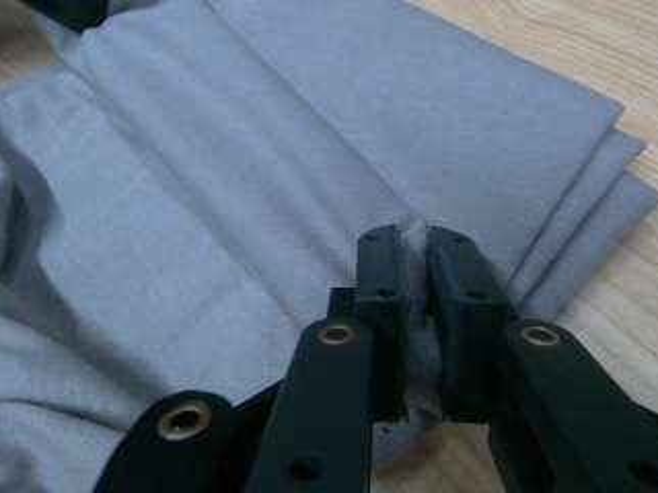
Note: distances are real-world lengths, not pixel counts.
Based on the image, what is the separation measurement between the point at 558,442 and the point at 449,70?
0.347 feet

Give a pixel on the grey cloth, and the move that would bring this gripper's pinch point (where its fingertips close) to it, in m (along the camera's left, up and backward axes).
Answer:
(272,155), offset (0.034, 0.031, -0.011)

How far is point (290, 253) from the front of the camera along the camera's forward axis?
0.10 m

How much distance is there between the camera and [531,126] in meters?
0.10

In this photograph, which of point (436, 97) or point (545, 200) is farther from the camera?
point (436, 97)

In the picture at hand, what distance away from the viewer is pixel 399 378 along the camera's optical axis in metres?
0.08

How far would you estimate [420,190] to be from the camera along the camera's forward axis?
0.10 metres

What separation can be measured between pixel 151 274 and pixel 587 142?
11.2 centimetres

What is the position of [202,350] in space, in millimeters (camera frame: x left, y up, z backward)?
(28, -23, -102)

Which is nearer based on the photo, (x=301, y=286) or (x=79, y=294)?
(x=301, y=286)

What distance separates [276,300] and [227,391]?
2.1 centimetres

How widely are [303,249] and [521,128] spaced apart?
5.9cm

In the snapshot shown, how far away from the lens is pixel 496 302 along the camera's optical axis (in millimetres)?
72

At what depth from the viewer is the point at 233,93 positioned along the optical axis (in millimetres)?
147

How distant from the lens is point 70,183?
0.17 metres

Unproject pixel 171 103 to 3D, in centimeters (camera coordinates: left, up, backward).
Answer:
(5.3, 4.8, -15.6)

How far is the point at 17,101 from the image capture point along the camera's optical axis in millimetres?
193

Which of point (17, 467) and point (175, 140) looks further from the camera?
point (175, 140)
